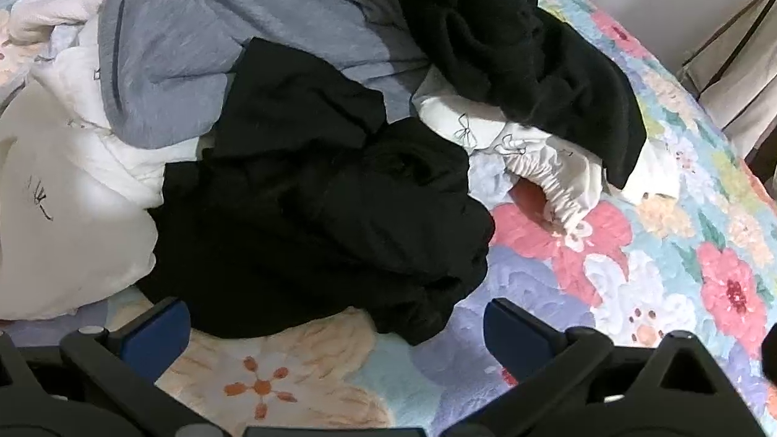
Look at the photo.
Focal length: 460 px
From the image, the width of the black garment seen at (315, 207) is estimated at 17cm.
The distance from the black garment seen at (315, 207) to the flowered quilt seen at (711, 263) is 48cm.
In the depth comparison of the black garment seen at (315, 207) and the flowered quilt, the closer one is the black garment.
